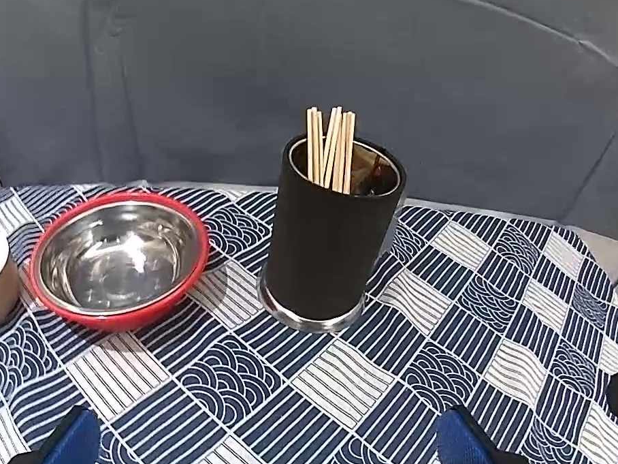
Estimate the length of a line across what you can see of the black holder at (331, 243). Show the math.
Actual size ≈ 9.7 cm
Edges: (273, 223), (382, 244)
Size in pixels = √((382 − 273)² + (244 − 223)²) = 111 px
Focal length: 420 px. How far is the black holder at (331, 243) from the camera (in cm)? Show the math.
Depth = focal length × actual size / size in pixels = 420 × 9.7 / 111 = 36.7 cm
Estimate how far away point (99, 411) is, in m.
0.337
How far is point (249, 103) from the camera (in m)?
0.468
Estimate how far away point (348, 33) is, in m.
0.398
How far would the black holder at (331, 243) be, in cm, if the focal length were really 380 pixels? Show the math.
Depth = focal length × actual size / size in pixels = 380 × 9.7 / 111 = 33.2 cm
